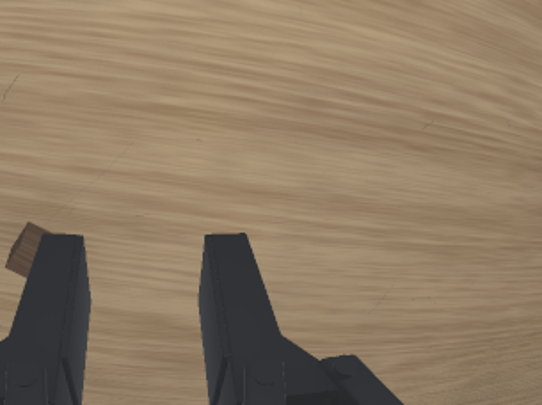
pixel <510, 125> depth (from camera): 216 mm.
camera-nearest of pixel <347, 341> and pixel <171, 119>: Pixel <171, 119>.
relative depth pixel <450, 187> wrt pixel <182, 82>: 61 mm.
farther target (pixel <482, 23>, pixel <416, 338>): Pixel <416, 338>.
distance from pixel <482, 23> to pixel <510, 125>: 59 mm.
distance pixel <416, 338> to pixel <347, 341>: 55 mm.
